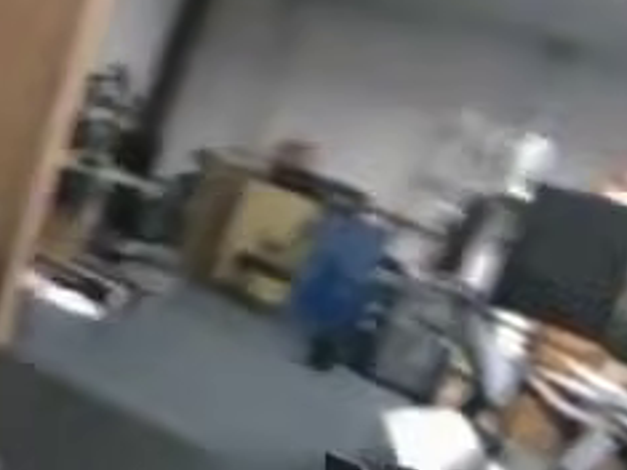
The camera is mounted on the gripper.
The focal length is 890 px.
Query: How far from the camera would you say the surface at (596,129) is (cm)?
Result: 682.6 cm
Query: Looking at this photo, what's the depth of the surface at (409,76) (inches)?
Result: 268.4 in
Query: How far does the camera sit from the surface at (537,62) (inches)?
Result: 268.6 in
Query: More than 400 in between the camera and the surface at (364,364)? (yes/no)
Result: no
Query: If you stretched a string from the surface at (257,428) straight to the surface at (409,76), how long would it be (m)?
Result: 3.748 m
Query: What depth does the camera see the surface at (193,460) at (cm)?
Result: 58.9 cm
